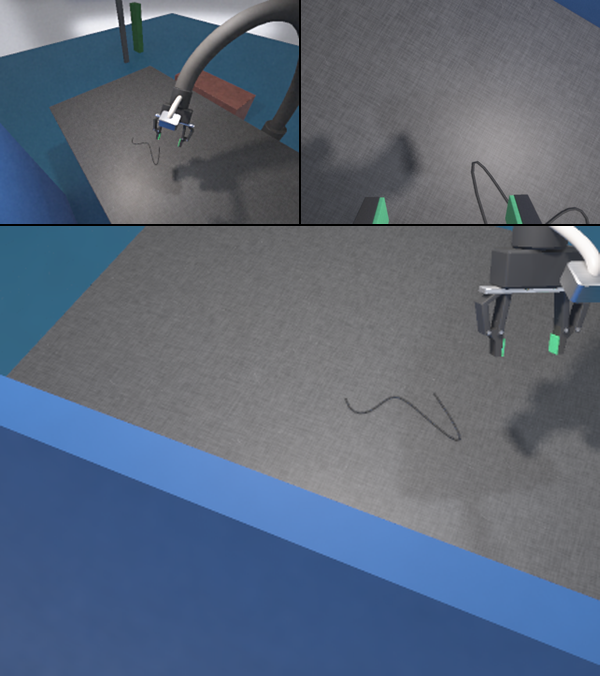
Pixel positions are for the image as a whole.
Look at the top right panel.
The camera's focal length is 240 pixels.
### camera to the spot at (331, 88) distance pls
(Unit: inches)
About 12.0 inches.

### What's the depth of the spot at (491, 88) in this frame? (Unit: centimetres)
It's roughly 32.1 centimetres from the lens.

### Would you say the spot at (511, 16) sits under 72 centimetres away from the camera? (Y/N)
Y

